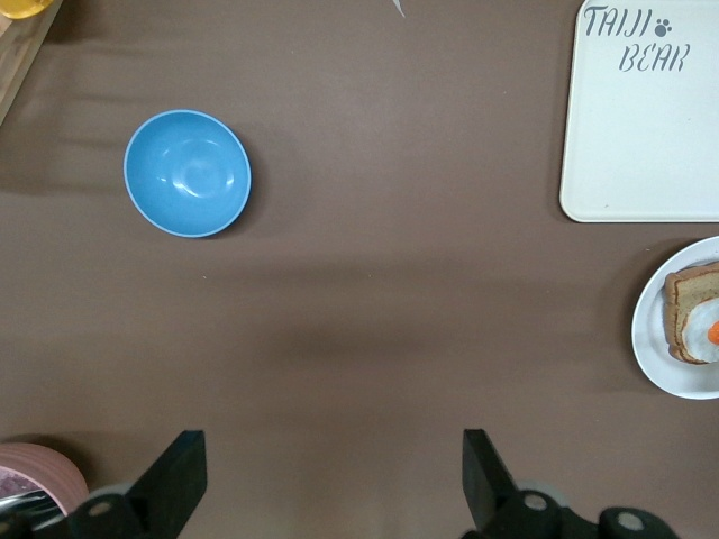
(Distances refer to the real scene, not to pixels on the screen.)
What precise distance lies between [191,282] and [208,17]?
304 mm

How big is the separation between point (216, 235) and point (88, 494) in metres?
0.387

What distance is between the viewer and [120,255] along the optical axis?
53.0cm

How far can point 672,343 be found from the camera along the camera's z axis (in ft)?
1.836

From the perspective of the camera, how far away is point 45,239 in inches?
20.56

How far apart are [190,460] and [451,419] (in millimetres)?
515

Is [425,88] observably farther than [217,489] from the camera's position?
No

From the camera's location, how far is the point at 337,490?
61.8 cm

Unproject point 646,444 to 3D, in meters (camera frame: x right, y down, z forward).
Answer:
(0.410, 0.246, 0.624)

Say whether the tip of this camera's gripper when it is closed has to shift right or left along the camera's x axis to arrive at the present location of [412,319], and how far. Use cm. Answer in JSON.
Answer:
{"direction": "right", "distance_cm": 7.5}

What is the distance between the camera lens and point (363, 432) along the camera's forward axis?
599 mm

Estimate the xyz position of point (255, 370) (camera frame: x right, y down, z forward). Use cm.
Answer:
(-14.1, 12.6, 57.1)

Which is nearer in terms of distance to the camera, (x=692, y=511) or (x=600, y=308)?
(x=600, y=308)

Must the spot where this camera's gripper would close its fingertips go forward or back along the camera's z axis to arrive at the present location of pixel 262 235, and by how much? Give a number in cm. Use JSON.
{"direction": "forward", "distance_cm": 36.9}

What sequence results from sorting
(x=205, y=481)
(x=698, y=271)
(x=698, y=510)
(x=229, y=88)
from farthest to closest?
(x=698, y=510) > (x=698, y=271) > (x=229, y=88) > (x=205, y=481)

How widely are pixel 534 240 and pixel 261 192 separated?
0.344 metres

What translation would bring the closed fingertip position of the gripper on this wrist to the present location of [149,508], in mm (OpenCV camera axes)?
(-46, 0, -50)

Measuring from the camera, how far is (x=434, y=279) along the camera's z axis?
21.84 inches

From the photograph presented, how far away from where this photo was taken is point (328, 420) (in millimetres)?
593

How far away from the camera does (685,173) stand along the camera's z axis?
53.7cm

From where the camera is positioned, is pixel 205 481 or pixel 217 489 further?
pixel 217 489

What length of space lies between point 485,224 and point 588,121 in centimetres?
17.0

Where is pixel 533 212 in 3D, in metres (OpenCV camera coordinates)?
(0.212, -0.077, 0.541)

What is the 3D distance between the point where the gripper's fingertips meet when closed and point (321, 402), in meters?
0.438

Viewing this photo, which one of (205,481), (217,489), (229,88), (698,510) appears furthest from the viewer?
(698,510)

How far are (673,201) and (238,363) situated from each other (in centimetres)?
59.3

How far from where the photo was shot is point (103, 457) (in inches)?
23.24
